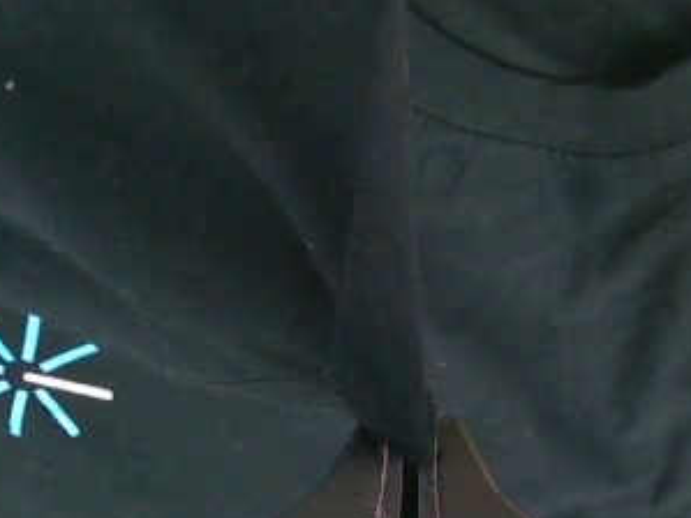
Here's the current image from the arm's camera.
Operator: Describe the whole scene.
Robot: Dark, wrinkled fabric with visible seams fills the view, and a curved neckline appears at the upper right. A burst of light blue lines and one white line is printed at the left. At the bottom, the tips of a gripper hold a raised fold of the cloth.
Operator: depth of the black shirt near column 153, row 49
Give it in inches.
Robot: About 9.2 inches.
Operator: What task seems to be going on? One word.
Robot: Folding
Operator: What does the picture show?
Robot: A close-up of a gripper at the bottom edge pinching dark fabric that looks like a black shirt.
